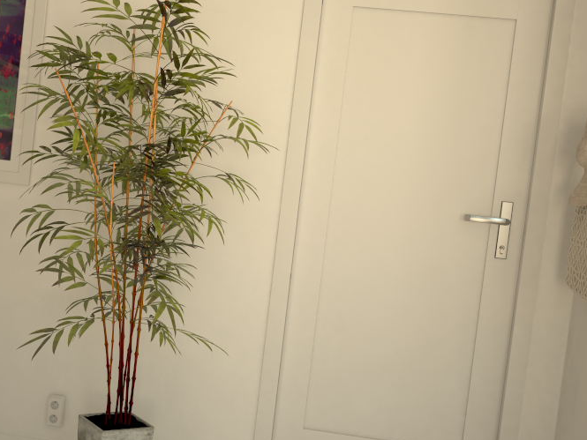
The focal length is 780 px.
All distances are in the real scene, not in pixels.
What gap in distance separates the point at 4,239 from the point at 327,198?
1.27 metres

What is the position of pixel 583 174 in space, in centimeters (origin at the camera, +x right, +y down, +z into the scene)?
(95, -15, 264)

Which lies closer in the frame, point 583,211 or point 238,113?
point 583,211

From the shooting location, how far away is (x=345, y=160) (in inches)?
117

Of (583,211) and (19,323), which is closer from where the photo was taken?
(583,211)

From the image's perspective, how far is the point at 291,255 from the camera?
293cm

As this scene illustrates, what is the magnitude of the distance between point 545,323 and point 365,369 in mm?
670

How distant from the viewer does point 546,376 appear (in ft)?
9.49

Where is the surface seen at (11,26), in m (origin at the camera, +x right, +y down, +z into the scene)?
(-1.09, -0.75, 2.98)

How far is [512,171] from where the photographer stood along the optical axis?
2915 mm

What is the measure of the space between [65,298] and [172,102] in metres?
0.87

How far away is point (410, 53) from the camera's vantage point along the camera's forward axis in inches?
116

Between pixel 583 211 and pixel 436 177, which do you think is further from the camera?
pixel 436 177

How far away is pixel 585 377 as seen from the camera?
2.63 metres

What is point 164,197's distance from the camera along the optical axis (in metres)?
2.52

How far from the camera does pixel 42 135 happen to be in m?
3.00

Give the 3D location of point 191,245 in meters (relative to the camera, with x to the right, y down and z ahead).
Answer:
(-0.35, 0.09, 2.65)

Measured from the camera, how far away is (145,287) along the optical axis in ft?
9.22

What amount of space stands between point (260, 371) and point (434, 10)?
1490 mm

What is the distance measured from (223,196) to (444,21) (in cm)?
104

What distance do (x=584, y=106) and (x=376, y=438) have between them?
56.3 inches
